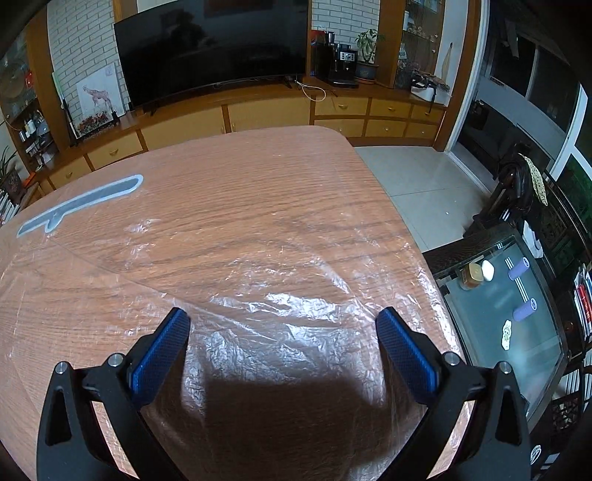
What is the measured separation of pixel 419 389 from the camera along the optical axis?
60mm

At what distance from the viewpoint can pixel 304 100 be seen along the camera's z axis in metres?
1.286

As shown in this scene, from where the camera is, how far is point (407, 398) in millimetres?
87

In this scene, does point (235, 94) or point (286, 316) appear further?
point (235, 94)

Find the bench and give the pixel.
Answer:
(241, 178)

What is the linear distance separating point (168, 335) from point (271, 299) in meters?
0.058

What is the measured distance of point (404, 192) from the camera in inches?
54.54

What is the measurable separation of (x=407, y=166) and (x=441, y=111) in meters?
0.833

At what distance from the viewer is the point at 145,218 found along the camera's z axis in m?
0.159

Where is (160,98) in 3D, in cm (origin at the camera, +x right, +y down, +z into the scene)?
(-84.3, -102.1, 110.8)

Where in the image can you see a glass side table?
[500,307]

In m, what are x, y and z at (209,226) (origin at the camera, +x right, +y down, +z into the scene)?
(-0.053, -0.017, 0.152)

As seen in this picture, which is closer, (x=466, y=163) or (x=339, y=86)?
(x=339, y=86)

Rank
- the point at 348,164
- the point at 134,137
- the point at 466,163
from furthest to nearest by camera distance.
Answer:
the point at 466,163, the point at 134,137, the point at 348,164

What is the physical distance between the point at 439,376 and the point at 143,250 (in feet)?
0.595

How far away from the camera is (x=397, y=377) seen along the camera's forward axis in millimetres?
95

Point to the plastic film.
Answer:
(289, 307)

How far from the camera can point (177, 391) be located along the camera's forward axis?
0.091m

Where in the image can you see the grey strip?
[80,205]

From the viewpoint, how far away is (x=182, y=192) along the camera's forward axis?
0.571 ft

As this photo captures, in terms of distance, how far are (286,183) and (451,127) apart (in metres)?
2.427
